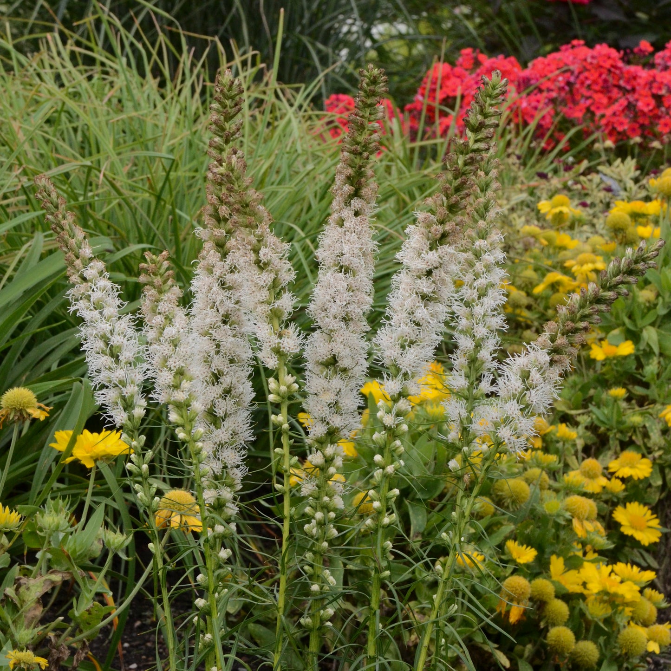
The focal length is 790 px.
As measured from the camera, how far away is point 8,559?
1.81 metres

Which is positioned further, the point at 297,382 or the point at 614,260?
the point at 297,382

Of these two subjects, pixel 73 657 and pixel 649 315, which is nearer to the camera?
pixel 73 657

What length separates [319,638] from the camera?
1.87 metres

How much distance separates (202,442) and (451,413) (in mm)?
543

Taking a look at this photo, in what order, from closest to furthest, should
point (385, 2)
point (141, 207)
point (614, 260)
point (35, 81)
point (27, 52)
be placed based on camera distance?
1. point (614, 260)
2. point (141, 207)
3. point (35, 81)
4. point (27, 52)
5. point (385, 2)

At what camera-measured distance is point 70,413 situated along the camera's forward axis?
95.0 inches

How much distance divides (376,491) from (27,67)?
3.99m

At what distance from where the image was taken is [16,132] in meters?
3.62

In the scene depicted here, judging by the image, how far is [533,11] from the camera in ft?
28.1

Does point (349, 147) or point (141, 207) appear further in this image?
point (141, 207)

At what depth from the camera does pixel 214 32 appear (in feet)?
22.9

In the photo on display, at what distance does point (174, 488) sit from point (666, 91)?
4.60 meters

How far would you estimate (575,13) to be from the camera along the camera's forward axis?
7801 millimetres

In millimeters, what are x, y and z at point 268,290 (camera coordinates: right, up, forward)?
(-140, 94, 1644)

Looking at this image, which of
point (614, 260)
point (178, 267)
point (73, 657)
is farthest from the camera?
point (178, 267)

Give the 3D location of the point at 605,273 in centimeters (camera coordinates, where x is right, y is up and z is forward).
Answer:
(54, 13, 159)

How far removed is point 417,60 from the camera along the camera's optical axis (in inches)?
332

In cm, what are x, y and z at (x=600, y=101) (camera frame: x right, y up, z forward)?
(194, 172, 578)

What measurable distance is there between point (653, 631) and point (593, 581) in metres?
0.31

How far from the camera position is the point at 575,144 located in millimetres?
6266

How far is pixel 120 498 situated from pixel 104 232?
1.48 metres

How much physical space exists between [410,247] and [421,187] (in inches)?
118
